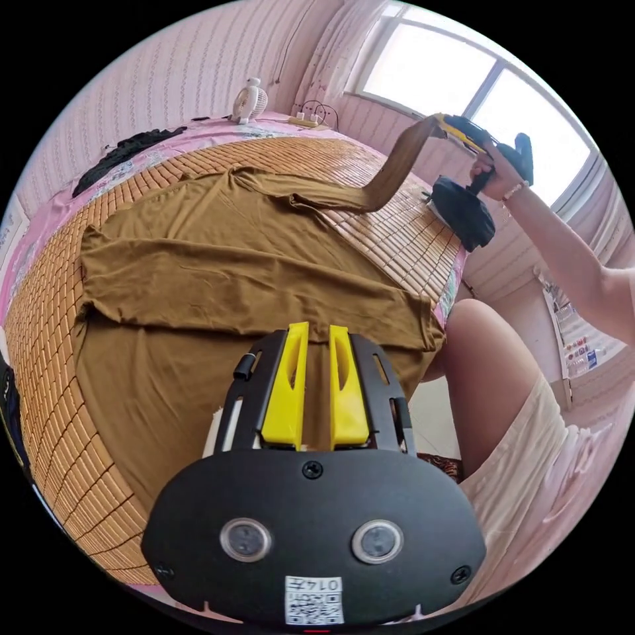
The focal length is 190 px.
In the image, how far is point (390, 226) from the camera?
0.436m

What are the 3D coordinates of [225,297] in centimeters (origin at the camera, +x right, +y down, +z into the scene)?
(-12.7, -3.6, 23.6)

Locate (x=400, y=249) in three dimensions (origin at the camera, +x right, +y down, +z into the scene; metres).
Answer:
(0.194, -0.178, 0.399)

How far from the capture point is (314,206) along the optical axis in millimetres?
370

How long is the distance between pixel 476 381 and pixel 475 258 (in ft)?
5.766

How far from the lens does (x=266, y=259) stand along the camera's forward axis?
273 mm

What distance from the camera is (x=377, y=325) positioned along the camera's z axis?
0.280 meters

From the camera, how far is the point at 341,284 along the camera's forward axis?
0.292 meters

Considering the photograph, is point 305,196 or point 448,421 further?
point 448,421

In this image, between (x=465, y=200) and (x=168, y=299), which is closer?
(x=168, y=299)

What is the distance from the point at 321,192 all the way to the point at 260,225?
0.228 m

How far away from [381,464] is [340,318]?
9.01 inches

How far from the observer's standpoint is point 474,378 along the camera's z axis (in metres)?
0.291

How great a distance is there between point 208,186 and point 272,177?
6.82 inches

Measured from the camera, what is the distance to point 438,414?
92.1cm

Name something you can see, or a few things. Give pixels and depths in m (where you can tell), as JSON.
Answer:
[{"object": "shirt", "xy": [218, 265], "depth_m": 0.254}, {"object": "sleeve", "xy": [397, 166]}]

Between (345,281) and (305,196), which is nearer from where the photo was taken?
(345,281)

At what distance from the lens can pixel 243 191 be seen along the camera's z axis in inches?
13.93
